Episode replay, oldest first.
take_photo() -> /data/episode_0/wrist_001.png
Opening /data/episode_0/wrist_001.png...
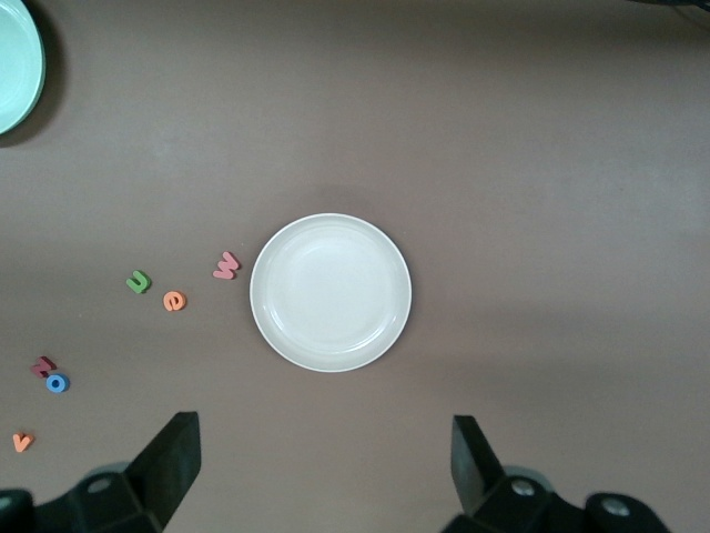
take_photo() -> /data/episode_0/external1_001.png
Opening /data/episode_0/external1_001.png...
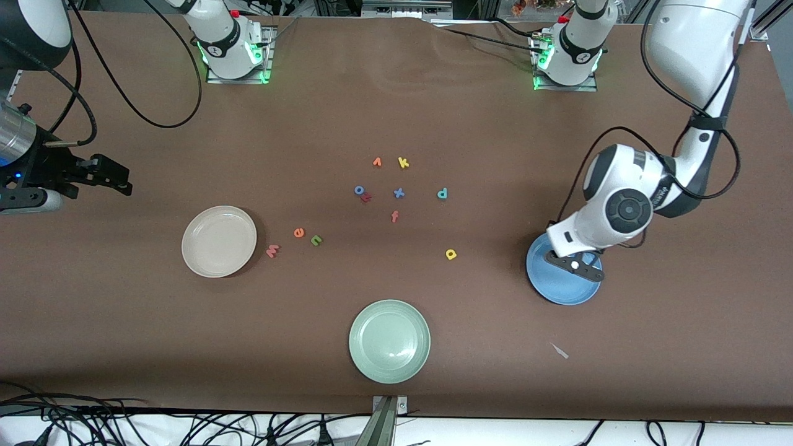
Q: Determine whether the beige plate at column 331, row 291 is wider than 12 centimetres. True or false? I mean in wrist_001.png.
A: true
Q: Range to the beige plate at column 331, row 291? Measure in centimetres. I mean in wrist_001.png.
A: 54.8 centimetres, roughly.
